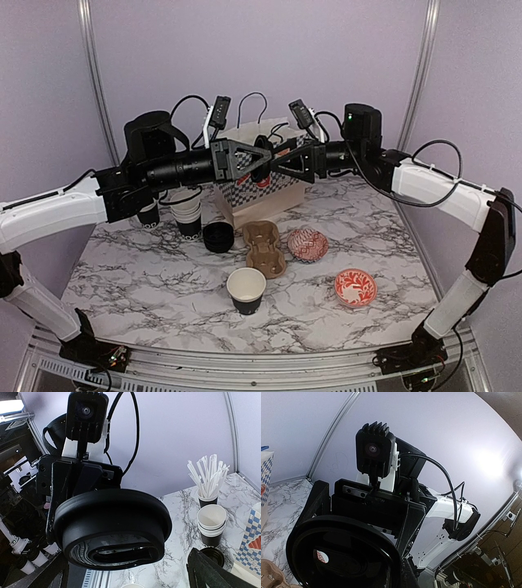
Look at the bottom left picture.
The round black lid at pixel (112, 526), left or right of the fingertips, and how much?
0.3 inches left
